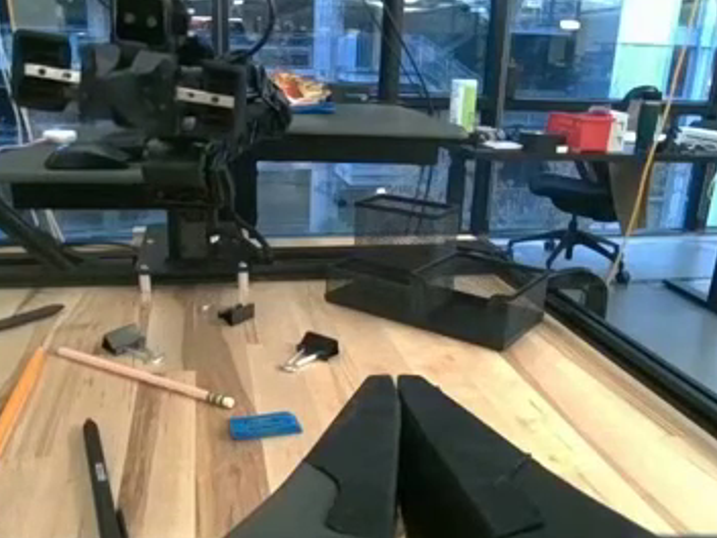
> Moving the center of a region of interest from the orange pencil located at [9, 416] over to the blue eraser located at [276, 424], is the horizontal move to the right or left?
right
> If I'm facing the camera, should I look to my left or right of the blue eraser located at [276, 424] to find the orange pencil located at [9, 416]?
right
